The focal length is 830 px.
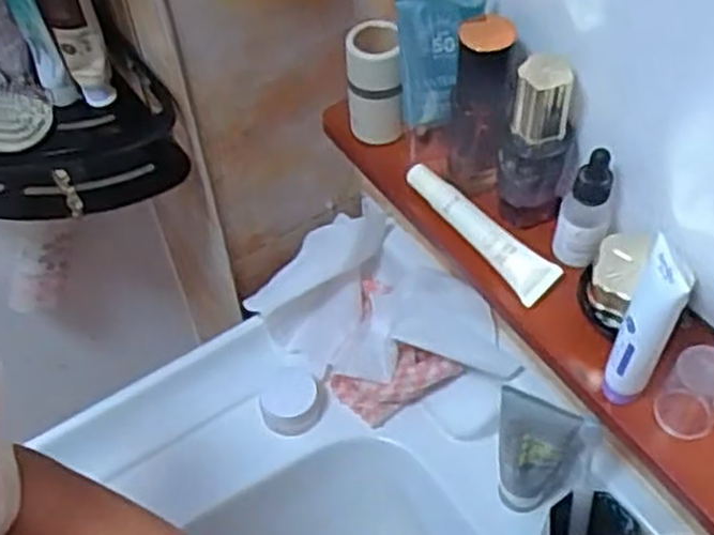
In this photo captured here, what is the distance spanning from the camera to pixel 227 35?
608 mm

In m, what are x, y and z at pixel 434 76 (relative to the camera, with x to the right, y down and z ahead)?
(0.047, -0.117, 0.515)

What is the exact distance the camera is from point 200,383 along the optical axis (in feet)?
2.503

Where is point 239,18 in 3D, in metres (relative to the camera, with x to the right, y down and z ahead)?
(-0.087, -0.183, 0.613)

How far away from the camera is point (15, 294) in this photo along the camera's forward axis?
881 millimetres

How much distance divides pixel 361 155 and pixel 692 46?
0.779 ft

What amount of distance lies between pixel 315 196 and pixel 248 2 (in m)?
0.229

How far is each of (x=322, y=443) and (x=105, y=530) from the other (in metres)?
0.342

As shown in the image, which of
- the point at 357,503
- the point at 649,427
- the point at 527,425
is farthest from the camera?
the point at 357,503

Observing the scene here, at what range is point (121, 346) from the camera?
1.070m

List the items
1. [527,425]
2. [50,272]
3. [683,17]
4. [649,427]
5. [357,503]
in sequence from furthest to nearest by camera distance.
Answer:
[50,272], [357,503], [527,425], [649,427], [683,17]

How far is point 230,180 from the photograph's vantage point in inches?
28.39

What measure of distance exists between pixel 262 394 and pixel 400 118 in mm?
325

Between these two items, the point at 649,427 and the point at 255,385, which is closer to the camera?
the point at 649,427

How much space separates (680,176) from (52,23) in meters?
0.492

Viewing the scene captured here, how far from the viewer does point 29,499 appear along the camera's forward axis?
42.9 centimetres

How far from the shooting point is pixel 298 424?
2.487ft

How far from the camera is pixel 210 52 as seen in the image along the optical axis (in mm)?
601

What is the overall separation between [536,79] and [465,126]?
0.302 feet

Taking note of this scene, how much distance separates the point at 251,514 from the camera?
73.4cm

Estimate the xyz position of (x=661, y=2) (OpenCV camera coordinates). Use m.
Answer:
(0.144, -0.125, 0.399)

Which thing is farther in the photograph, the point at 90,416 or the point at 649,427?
the point at 90,416

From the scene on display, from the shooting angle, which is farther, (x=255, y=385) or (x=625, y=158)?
(x=255, y=385)
